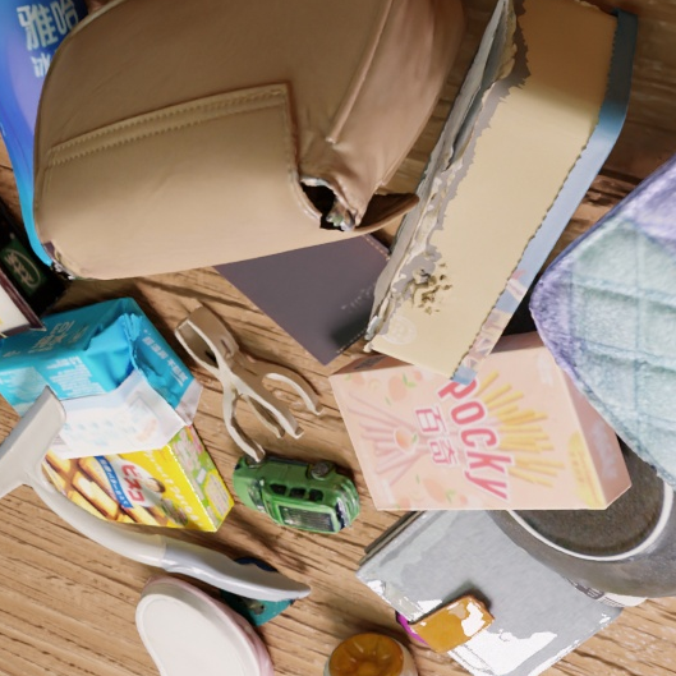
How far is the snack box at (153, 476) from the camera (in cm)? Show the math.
Edge pixels: (56, 487), (213, 459)
True size ≈ 11.5 cm
Apparent size = √((213 - 56)² + (487 - 459)²) = 159 px
Focal length ≈ 1170 px
Distance from the camera = focal length × true size / apparent size = 1170 × 11.5 / 159 = 84.6 cm
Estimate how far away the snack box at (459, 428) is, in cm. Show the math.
Edge pixels: (358, 466), (611, 428)
True size ≈ 13.2 cm
Apparent size = √((611 - 358)² + (466 - 428)²) = 256 px
Distance from the camera = focal length × true size / apparent size = 1170 × 13.2 / 256 = 60.3 cm
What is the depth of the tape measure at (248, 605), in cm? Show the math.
Edge pixels: (234, 560), (289, 607)
True size ≈ 5.5 cm
Apparent size = √((289 - 234)² + (607 - 560)²) = 72 px
Distance from the camera = focal length × true size / apparent size = 1170 × 5.5 / 72 = 89.4 cm
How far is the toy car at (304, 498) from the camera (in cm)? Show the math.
Edge pixels: (231, 486), (360, 500)
True size ≈ 8.5 cm
Apparent size = √((360 - 231)² + (500 - 486)²) = 130 px
Distance from the camera = focal length × true size / apparent size = 1170 × 8.5 / 130 = 76.5 cm
